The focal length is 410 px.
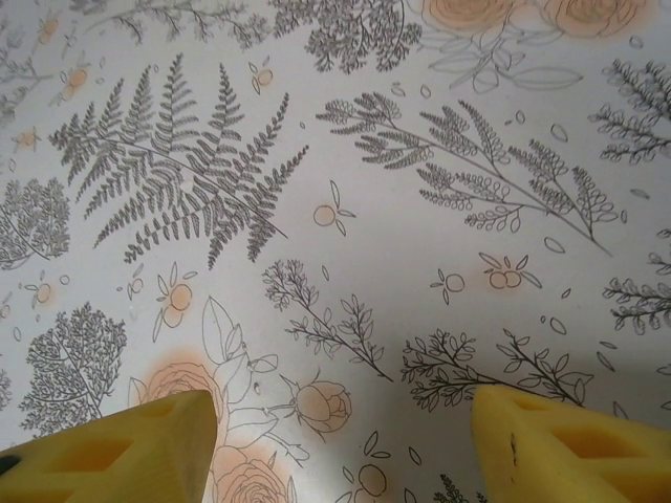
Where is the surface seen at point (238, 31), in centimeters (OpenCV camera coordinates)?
(-4.7, -10.3, 19.1)

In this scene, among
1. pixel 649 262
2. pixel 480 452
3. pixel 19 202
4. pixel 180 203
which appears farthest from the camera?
pixel 19 202

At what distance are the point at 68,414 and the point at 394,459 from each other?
137mm

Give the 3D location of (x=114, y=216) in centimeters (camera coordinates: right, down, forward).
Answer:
(-10.3, -1.6, 18.8)

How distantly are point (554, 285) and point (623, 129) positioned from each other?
2.06 inches

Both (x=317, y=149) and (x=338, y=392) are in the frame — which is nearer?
(x=338, y=392)

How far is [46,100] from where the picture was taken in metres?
0.23

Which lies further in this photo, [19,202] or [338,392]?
[19,202]

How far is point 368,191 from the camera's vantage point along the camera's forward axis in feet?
0.48

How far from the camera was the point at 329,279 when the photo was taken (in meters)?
0.14

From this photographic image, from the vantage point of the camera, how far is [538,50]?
13.8 centimetres

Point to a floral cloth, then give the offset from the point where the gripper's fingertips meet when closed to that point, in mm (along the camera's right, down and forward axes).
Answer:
(346, 210), offset (2, -50, 54)

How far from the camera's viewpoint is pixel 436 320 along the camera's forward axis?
127 mm

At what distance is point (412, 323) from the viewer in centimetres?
12.9

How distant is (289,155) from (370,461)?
11.2 centimetres

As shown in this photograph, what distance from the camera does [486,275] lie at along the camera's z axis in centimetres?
12.5

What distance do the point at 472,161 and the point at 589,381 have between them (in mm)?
74

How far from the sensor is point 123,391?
16.1 centimetres
